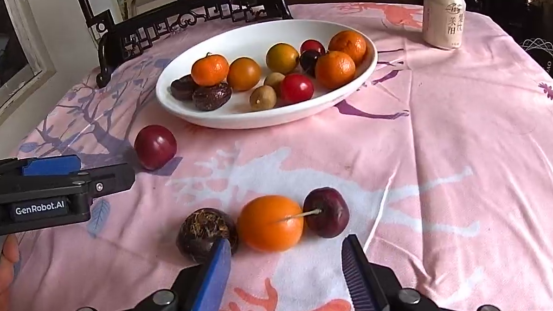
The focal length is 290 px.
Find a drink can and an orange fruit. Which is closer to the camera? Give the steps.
Drink can: pixel (445, 6), depth ≈ 30.4 cm
Orange fruit: pixel (269, 226), depth ≈ 16.0 cm
Compare the depths: 16.0 < 30.4
Answer: orange fruit
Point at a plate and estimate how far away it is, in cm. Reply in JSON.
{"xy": [251, 40], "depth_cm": 39.2}
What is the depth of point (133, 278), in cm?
17.1
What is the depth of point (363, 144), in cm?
23.2
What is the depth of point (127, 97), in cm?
37.8
